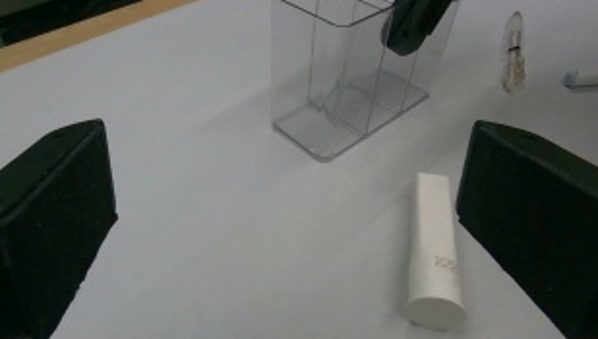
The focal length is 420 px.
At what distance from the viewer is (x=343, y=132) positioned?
286 mm

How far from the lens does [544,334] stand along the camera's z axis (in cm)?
21.5

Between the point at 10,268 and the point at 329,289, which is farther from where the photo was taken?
the point at 329,289

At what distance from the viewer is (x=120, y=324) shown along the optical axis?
207 millimetres

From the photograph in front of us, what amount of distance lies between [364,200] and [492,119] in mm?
136

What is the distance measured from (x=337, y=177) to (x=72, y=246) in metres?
0.223

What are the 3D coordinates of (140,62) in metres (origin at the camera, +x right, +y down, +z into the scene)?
(-0.155, -0.104, 0.393)

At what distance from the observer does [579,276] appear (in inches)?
2.97

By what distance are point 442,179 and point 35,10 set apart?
2.289 m

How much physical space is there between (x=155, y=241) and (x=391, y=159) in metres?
0.167

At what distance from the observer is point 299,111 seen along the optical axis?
28.7 cm

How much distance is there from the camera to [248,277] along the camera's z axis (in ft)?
0.754

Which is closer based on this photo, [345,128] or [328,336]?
[328,336]

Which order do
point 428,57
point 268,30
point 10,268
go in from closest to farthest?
point 10,268 → point 428,57 → point 268,30

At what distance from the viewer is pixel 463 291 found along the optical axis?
22.9cm

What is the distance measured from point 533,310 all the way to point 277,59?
0.658 ft

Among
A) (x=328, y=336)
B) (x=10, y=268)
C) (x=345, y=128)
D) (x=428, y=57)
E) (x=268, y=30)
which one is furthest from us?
(x=268, y=30)

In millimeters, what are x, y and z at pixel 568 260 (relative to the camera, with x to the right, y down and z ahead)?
(46, 16, 77)

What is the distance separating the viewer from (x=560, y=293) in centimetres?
7.9

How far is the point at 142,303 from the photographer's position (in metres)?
0.216

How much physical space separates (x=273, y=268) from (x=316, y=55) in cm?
12.5

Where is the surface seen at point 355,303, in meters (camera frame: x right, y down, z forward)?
(0.028, 0.069, 0.222)

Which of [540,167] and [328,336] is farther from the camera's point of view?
[328,336]
